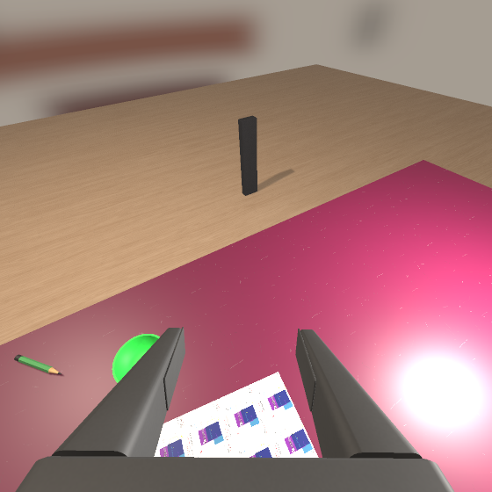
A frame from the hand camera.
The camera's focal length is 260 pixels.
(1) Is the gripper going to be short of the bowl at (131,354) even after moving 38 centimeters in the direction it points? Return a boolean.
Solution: False
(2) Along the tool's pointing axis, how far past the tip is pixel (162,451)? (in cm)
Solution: 12.8 centimeters
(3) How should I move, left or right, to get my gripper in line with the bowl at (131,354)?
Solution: Left
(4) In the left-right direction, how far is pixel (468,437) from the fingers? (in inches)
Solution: Right: 11.4 inches
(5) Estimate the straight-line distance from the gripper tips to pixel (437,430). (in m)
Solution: 0.385 meters
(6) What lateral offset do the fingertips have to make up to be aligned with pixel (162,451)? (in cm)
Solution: Left: 10.5 centimeters
